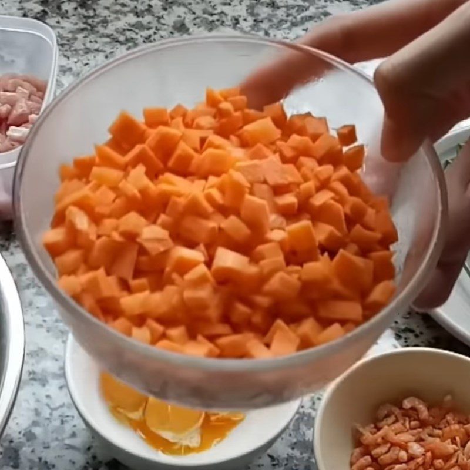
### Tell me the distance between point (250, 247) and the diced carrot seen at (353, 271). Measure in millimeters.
Roughly 40mm

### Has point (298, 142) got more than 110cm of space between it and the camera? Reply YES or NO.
NO

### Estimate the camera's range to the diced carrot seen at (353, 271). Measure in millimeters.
Roughly 493mm

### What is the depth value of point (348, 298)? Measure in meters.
Roughly 0.49m

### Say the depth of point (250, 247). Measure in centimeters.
Roughly 49cm

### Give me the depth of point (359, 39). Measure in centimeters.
Roughly 56cm

